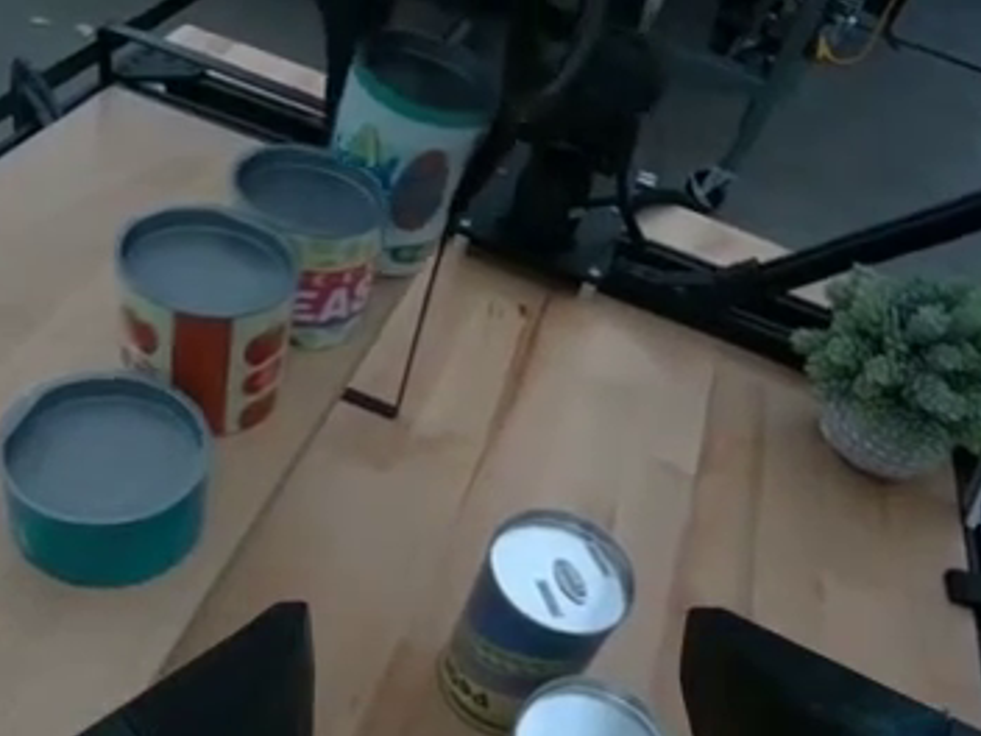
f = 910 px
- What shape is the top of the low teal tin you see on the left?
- Round, like a circle.
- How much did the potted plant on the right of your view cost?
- I can't tell what the plant cost from the photo.
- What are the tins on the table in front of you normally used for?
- They are normally used for storing and preserving food.
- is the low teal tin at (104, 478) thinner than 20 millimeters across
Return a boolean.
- False
